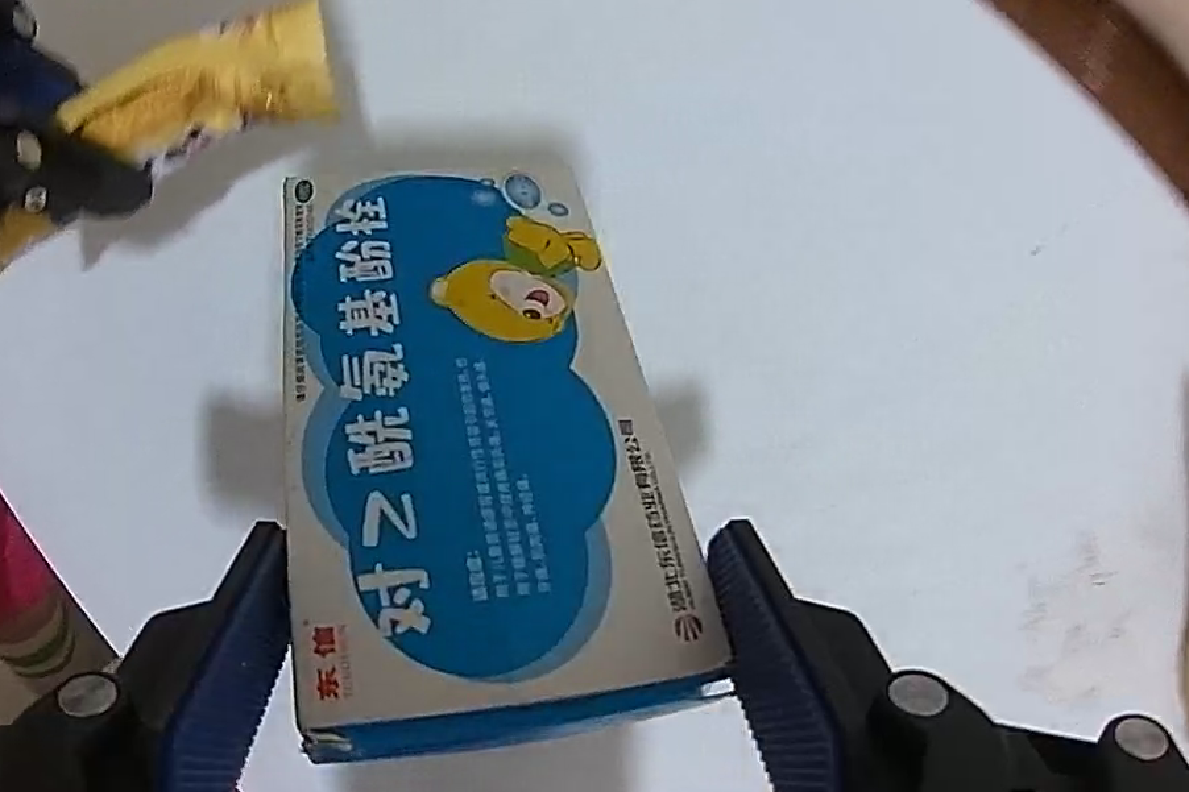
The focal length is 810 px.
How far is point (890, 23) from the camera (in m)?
0.36
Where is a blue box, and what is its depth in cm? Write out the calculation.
Pixel: (469, 442)
Opposite edges: (286, 462), (663, 433)
Size in pixels = √((663 − 286)² + (462 − 433)²) = 378 px
Real size ≈ 5.8 cm
Depth = focal length × real size / size in pixels = 810 × 5.8 / 378 = 12.4 cm
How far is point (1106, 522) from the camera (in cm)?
27.1
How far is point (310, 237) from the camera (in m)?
0.15
